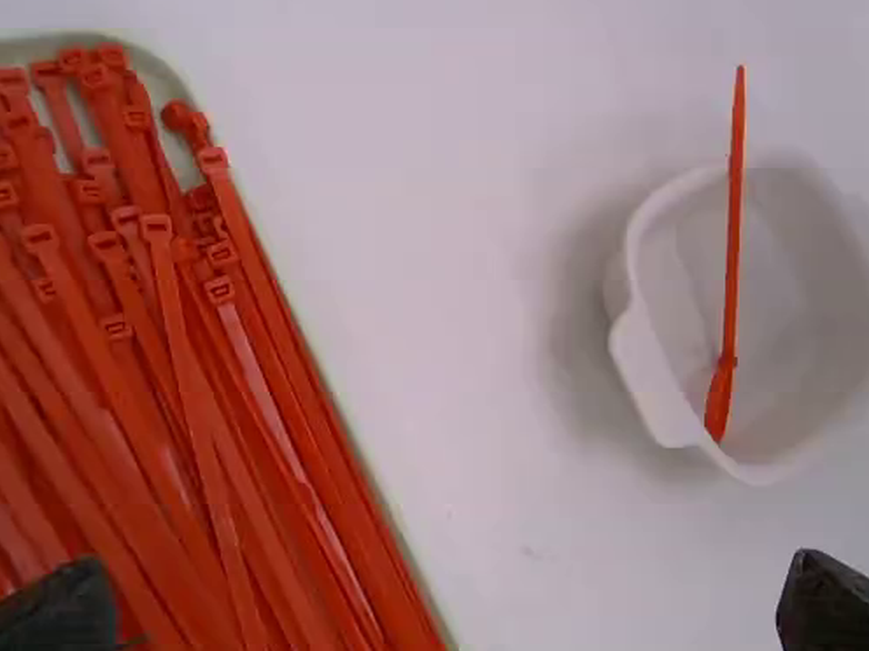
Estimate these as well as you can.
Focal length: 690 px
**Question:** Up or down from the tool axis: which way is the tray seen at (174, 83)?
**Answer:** up

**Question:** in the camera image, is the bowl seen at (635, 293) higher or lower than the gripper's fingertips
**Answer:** higher

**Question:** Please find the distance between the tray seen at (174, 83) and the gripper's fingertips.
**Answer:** 21.7 centimetres

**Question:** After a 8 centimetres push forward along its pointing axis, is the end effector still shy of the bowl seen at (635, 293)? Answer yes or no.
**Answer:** yes

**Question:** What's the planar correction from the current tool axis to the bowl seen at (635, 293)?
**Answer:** right by 7.8 centimetres / down by 3.4 centimetres

